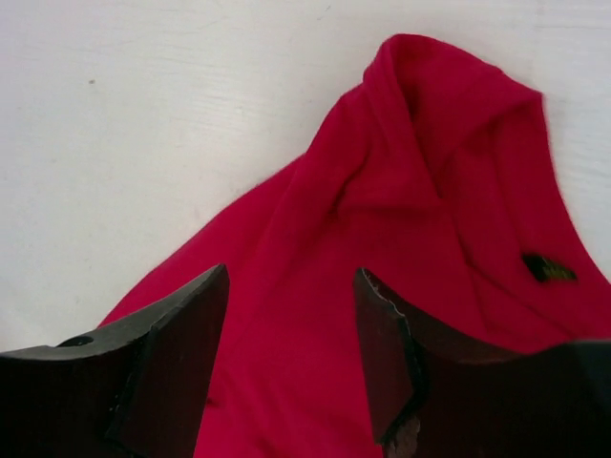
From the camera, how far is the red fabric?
Approx. 185 mm
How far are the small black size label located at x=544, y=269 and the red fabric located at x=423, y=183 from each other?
Approx. 69 mm
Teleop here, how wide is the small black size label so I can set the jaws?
Approx. 11 mm
